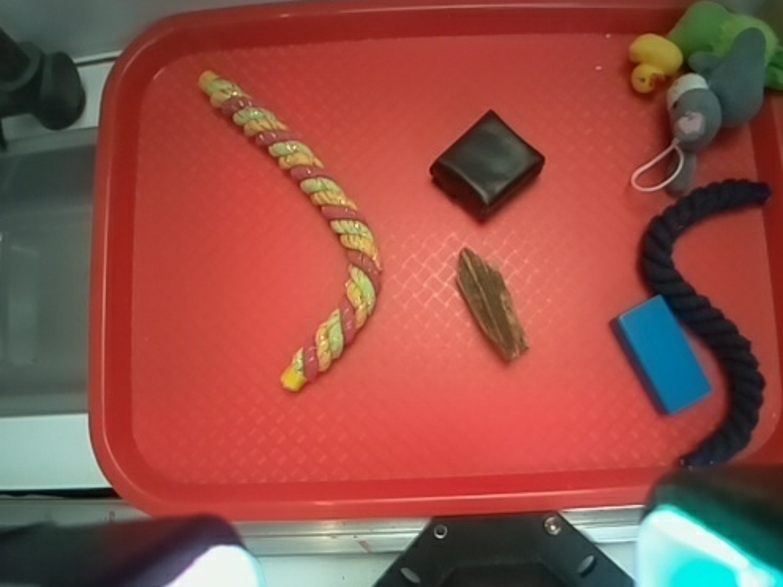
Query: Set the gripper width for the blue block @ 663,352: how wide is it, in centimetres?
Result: 3.4 cm
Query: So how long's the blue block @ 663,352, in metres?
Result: 0.063 m
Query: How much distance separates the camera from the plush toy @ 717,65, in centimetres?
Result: 28.0 cm
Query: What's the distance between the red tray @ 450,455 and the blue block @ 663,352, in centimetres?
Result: 13.0 cm
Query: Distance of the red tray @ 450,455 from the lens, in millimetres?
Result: 286 mm
